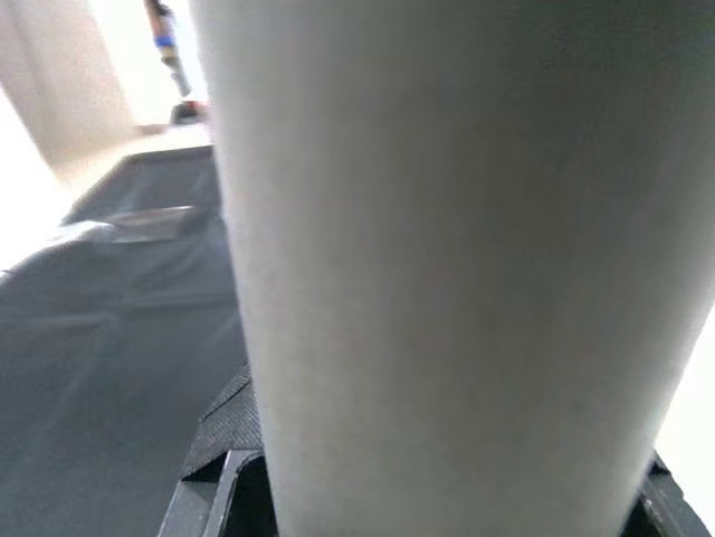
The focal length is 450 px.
> Who is nearer to the camera, the point at (44, 467) or the point at (364, 195)?
The point at (364, 195)
> is the camera less than 1 centimetre away from the point at (651, 130)
No
> Looking at this photo, is the leg @ (447, 224) farther from the camera than the point at (50, 271)?
No
> What is the distance between the leg @ (447, 224) and the point at (254, 157), measured point to point? Don't use digits.
Two centimetres
> Find the distance between the point at (556, 20) and the camera. Don't use digits.
Three centimetres
> How far is the point at (591, 197) from me, looking through this camera? Don't use digits.
Four centimetres
> Any idea how far the point at (651, 130) is from the point at (44, 467)? Don't use digits.
Twenty-eight centimetres
> If I'm looking through this camera, how far away is the point at (254, 157)? Don't use digits.
Four centimetres
